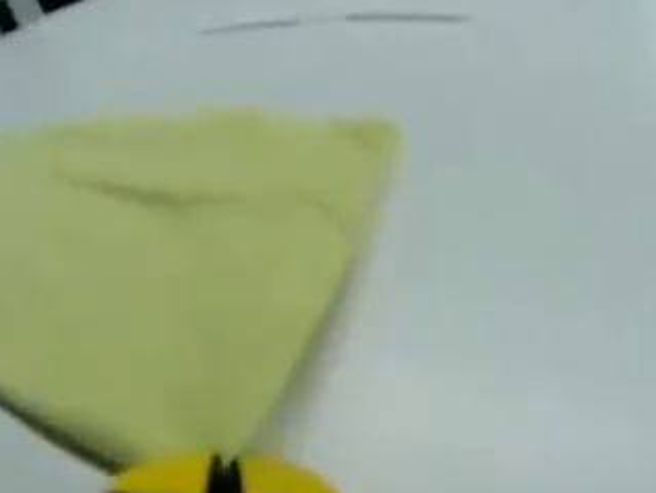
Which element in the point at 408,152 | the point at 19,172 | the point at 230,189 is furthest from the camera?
the point at 19,172

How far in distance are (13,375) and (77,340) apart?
0.133 ft

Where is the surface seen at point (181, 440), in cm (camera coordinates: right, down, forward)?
(-4.1, 5.9, 11.6)

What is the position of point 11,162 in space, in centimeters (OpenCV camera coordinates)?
(-25.9, -7.3, 28.8)

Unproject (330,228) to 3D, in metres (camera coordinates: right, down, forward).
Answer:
(0.001, -0.007, 0.177)

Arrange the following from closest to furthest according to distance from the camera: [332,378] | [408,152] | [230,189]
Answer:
1. [332,378]
2. [230,189]
3. [408,152]

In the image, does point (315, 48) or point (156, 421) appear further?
point (315, 48)

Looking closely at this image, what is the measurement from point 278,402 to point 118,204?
0.14 m

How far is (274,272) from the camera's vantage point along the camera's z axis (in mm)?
159

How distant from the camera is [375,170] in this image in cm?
20.7

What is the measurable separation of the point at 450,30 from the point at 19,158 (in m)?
0.39

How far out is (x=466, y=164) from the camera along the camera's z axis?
210 mm

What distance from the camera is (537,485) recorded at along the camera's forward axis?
0.342 feet

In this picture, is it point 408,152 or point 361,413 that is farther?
point 408,152

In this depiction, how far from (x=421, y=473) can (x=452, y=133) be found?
0.585 ft

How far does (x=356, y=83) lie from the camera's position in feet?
0.95

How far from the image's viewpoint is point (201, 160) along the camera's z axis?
0.23 metres

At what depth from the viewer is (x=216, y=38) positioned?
0.41 meters

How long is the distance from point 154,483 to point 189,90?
320 millimetres

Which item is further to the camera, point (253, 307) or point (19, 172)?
point (19, 172)

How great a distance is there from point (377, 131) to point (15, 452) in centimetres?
23.3

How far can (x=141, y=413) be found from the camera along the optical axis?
12.3 centimetres

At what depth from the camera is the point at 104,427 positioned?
0.399 feet
